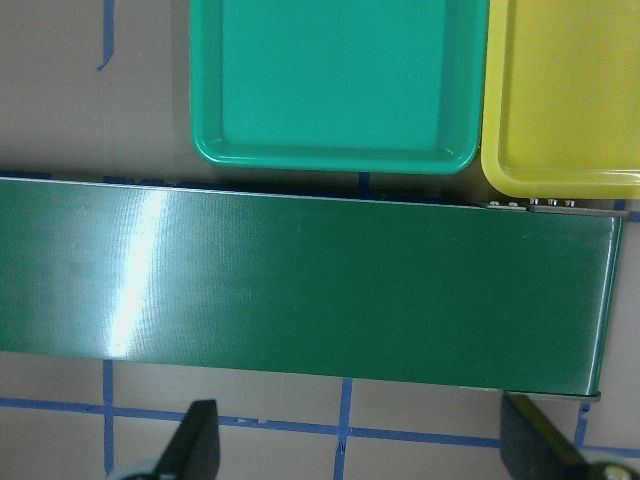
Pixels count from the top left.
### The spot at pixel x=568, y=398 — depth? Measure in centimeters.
approx. 38.7 centimeters

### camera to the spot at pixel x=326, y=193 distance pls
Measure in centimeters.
approx. 43.8 centimeters

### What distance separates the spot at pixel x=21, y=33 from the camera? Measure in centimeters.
approx. 42.8 centimeters

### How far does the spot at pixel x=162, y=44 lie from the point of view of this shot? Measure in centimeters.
approx. 42.4 centimeters

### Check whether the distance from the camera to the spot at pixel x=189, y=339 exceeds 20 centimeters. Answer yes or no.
yes

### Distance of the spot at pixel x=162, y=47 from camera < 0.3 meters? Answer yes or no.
no

